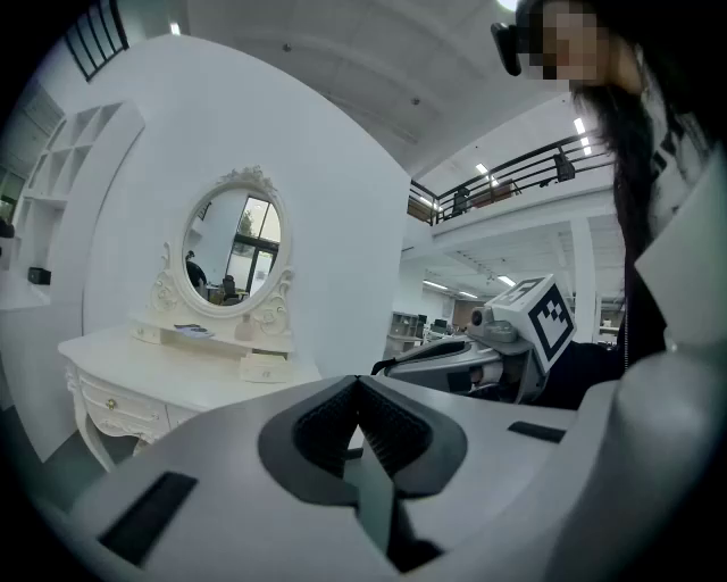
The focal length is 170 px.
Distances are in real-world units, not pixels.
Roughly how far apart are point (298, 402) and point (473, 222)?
10.264 feet

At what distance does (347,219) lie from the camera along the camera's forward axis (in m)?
0.888

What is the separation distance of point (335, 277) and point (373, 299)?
0.253m

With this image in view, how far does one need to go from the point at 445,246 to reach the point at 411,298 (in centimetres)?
209.1

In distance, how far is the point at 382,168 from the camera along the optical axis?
0.992 metres

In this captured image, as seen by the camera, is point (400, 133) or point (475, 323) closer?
point (475, 323)

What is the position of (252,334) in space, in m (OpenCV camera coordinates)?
(-0.445, 0.181, 0.618)

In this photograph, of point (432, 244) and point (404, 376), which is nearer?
point (404, 376)

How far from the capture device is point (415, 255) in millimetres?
3726

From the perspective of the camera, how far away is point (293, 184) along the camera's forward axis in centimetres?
74.7

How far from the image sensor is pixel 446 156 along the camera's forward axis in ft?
10.176

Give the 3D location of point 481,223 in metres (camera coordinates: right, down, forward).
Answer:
(1.865, -1.054, 2.271)

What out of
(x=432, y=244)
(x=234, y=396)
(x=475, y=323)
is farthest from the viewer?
(x=432, y=244)

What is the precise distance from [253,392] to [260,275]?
1.635 feet

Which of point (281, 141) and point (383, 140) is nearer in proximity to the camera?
point (281, 141)

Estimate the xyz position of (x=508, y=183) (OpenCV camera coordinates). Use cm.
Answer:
(242.2, -177.4, 204.4)

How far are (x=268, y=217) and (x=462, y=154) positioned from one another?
5.339m

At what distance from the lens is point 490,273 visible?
161.30 inches

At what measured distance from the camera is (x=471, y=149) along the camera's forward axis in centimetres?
333.7

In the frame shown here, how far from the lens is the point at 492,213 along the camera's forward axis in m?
1.994

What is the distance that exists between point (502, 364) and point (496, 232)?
2781mm

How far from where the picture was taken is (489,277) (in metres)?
4.085

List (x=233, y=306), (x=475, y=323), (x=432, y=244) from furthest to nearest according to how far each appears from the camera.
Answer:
(x=432, y=244) > (x=233, y=306) > (x=475, y=323)
